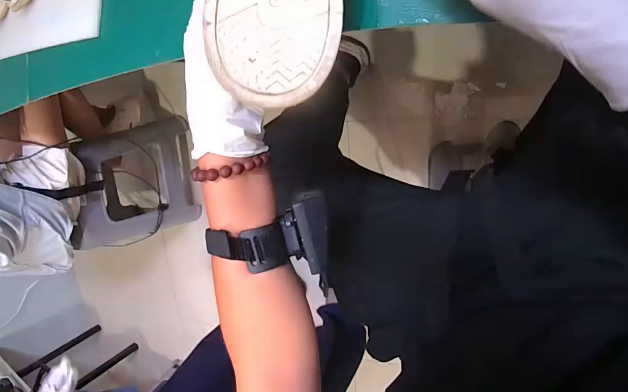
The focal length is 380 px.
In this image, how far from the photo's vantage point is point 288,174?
58.2cm

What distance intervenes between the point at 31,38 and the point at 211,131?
0.461 m

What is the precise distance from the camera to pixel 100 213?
938 millimetres

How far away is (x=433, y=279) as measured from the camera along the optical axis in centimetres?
40.9

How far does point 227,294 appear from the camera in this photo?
1.004 ft

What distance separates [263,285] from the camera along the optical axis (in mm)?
302

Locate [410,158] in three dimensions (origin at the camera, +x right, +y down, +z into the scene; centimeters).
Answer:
(26.1, -10.0, 100.3)

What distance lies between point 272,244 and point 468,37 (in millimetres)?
837

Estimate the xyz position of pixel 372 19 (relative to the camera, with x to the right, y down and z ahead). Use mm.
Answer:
(45, -134, 267)

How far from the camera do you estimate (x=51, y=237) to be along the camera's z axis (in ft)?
2.499

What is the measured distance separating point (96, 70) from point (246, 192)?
0.946 feet

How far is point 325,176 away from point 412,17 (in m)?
0.317

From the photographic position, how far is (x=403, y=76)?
951mm

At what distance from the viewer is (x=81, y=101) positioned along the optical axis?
0.946 metres

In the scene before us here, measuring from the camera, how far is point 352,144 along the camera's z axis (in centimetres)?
104.2

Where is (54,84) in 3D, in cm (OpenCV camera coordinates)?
(-38.0, -15.8, 44.5)
